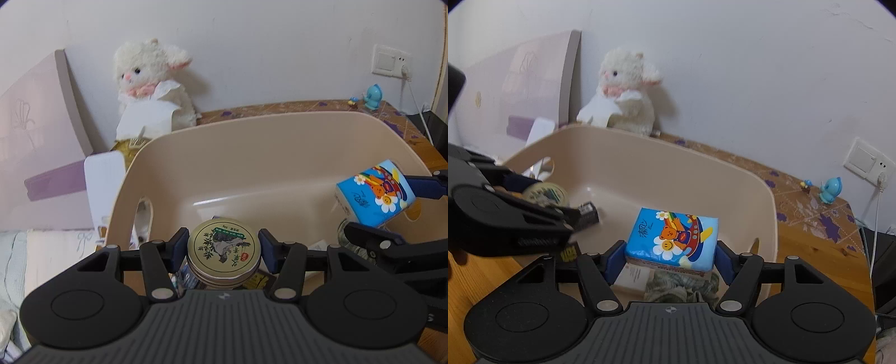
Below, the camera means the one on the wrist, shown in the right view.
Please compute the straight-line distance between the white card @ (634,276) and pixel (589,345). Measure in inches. About 7.8in.
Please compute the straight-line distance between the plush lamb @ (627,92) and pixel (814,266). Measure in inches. About 19.4in.
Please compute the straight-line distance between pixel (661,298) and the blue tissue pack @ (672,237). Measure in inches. About 2.9in.
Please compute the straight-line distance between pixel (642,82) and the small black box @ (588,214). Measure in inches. About 12.2in.
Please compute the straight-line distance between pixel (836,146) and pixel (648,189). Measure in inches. About 18.2in.
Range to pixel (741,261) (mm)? Close to 97mm.
